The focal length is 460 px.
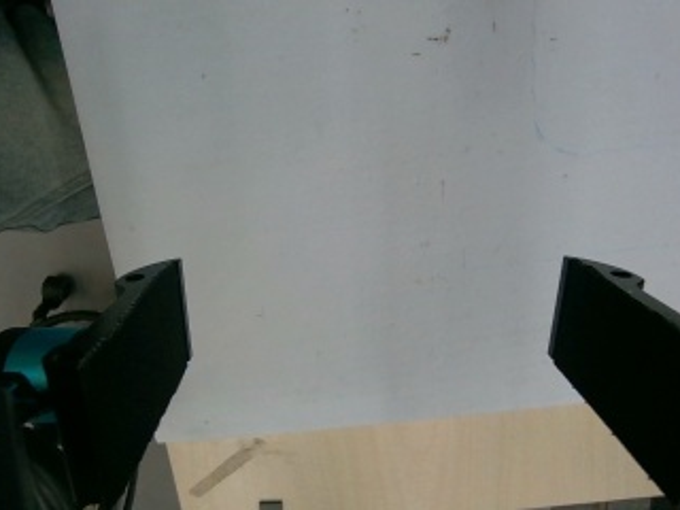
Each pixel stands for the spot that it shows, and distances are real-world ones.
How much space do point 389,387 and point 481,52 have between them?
0.245 m

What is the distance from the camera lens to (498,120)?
12.22 inches

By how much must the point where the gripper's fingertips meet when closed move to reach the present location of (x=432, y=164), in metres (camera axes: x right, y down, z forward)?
(0.058, -0.068, 0.204)

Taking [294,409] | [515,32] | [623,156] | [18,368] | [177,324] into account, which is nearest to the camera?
[18,368]

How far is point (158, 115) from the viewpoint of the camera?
0.300 metres

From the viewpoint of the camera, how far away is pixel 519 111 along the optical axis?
310 mm

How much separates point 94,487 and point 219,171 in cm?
26.7

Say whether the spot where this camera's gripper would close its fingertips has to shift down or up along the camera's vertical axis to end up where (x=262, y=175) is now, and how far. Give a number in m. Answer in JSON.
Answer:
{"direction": "up", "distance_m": 0.061}

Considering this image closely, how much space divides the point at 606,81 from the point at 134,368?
0.338m

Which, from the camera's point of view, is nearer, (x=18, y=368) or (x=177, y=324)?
(x=18, y=368)

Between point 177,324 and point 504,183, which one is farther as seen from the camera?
point 504,183

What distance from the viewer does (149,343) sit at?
0.082 metres

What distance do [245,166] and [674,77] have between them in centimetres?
28.8

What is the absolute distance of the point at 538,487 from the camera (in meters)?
0.410

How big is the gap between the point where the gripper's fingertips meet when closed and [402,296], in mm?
232

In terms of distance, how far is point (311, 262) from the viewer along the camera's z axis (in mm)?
330

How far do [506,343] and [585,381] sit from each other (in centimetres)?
27.3

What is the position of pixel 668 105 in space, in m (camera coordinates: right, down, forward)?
(0.217, -0.099, 0.313)

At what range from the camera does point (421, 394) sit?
14.16 inches

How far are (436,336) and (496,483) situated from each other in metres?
0.165

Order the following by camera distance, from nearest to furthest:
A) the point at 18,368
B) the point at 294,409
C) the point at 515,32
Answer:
the point at 18,368, the point at 515,32, the point at 294,409

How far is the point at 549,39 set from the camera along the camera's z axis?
0.979 ft

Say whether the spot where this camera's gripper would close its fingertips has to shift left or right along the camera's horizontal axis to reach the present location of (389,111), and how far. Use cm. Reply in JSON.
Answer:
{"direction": "right", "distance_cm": 2.9}

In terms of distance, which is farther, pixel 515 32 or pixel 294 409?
pixel 294 409

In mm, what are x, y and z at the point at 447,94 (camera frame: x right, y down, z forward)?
(70, -105, 305)

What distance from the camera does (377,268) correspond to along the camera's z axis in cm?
33.3

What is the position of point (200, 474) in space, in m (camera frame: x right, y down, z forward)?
(-0.122, 0.193, 0.399)
